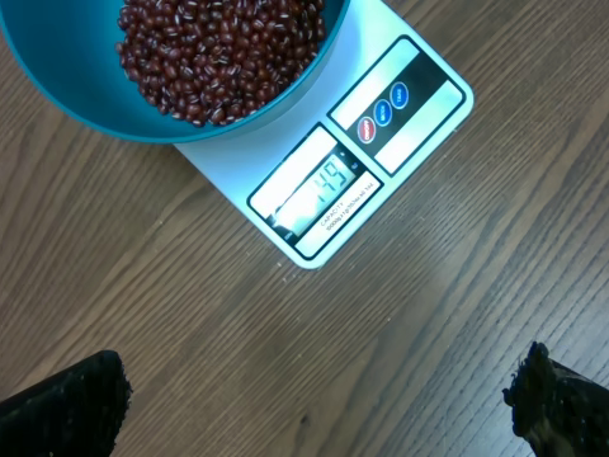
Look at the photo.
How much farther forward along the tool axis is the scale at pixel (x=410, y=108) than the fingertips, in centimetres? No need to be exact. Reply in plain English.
Along the tool axis, the scale at pixel (x=410, y=108) sits beyond the tool tip by 19 centimetres.
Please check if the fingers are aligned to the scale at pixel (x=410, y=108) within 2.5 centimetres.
no
